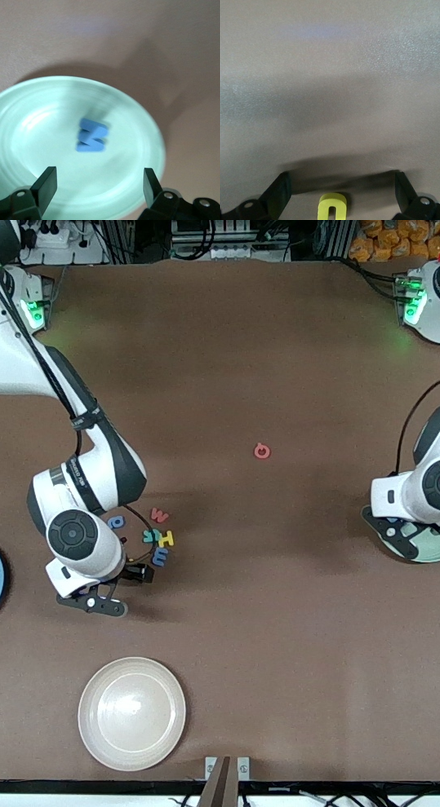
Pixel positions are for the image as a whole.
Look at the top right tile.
Question: If I'm looking through this camera, how far away is the yellow letter located at <332, 207>?
Answer: 5.9 inches.

Question: In the image from the wrist camera, what shift lines the gripper up on the yellow letter located at <332, 207>?
Answer: Left by 0.3 inches / down by 0.8 inches.

